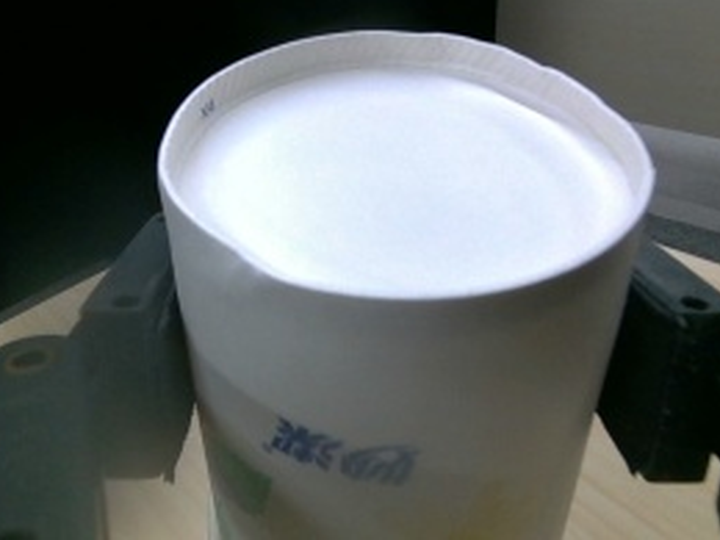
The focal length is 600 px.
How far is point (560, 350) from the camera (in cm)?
6.1
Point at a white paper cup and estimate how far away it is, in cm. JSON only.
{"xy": [405, 181], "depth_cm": 7.3}
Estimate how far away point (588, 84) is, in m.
1.68
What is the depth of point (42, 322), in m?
0.52
